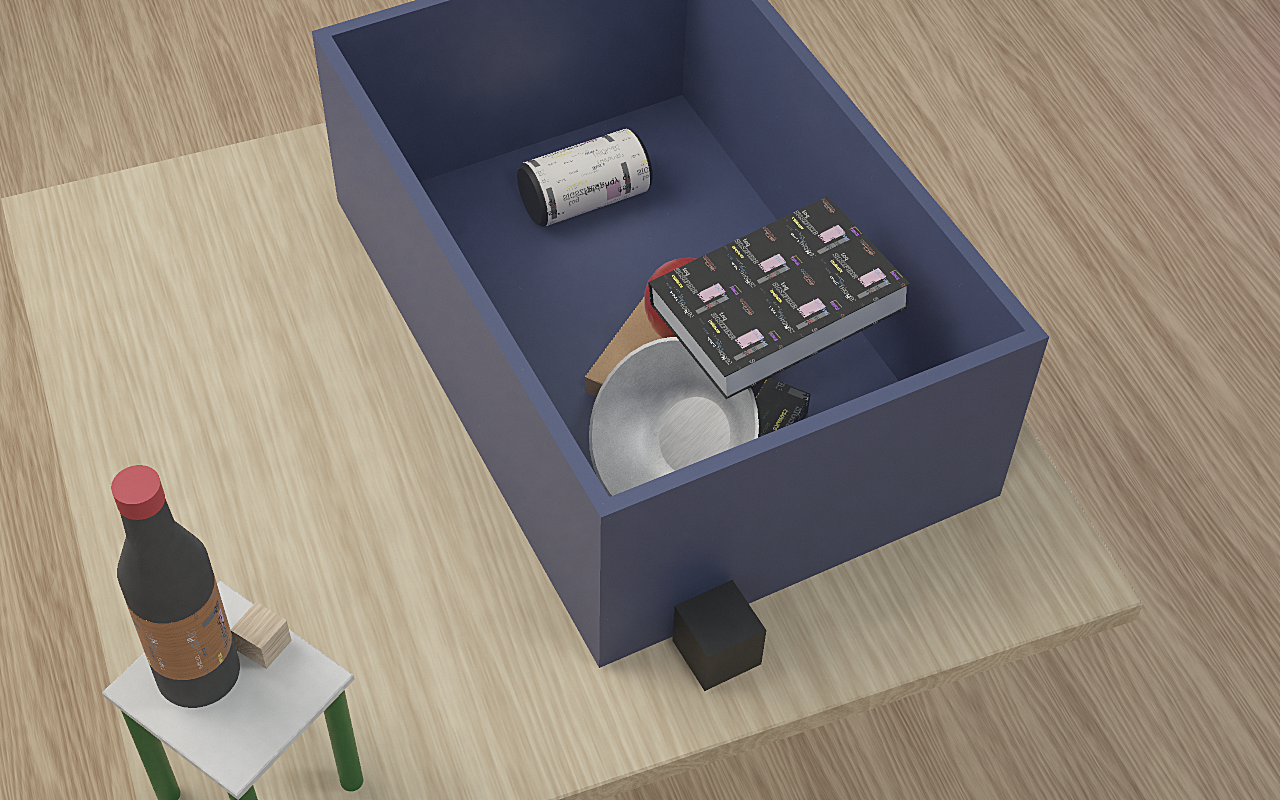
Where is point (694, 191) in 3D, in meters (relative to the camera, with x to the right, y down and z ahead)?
(0.056, -0.212, 1.852)

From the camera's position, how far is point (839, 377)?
1.705 m

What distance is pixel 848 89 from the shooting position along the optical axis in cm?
287.3

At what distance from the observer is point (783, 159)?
1765mm

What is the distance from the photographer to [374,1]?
2978 mm

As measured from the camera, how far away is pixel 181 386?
5.526ft

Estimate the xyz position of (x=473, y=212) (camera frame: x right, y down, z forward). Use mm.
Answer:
(-167, -188, 1827)

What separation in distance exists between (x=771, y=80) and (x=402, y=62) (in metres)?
0.350

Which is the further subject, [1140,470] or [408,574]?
[1140,470]

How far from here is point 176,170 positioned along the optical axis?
185.8 cm

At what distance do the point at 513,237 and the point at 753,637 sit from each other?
21.02 inches

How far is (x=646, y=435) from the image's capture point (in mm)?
1604

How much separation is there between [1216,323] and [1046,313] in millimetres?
241

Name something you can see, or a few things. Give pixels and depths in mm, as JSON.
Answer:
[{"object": "bowl", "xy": [662, 417], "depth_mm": 1601}, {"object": "cube", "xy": [261, 635], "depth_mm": 1299}]

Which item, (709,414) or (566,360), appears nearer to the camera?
(709,414)

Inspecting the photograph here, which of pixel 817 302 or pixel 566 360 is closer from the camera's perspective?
pixel 817 302

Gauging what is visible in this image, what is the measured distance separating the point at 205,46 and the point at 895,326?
1.619 meters

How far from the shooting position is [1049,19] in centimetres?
299.0
